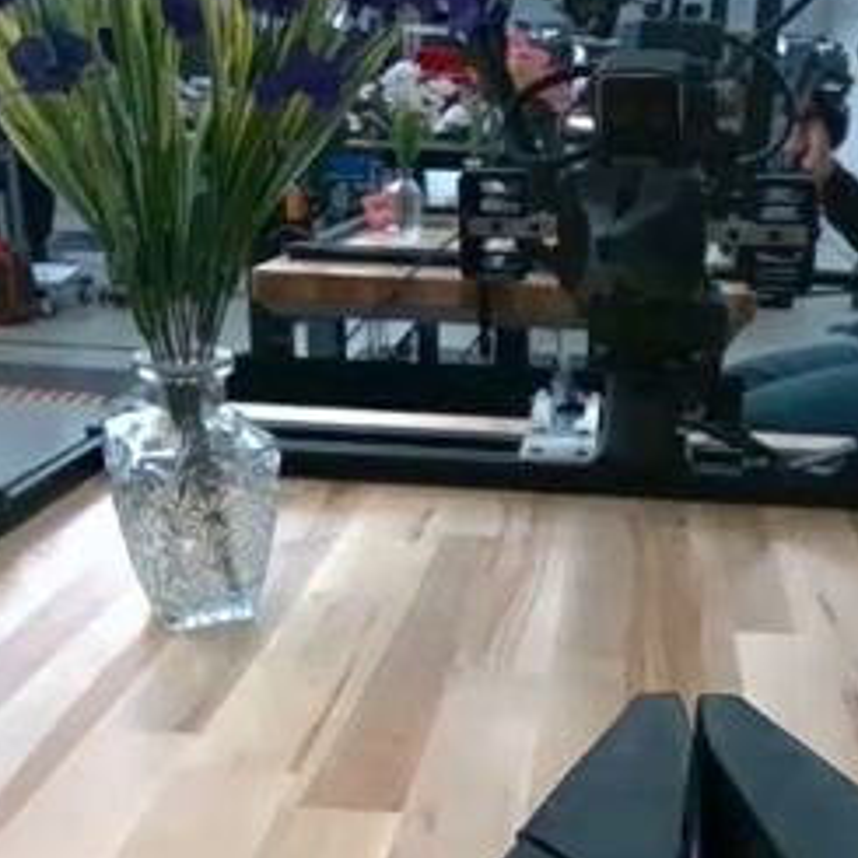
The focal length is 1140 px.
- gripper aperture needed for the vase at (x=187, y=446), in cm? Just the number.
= 7.3
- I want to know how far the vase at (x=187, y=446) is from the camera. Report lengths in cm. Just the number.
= 51.4
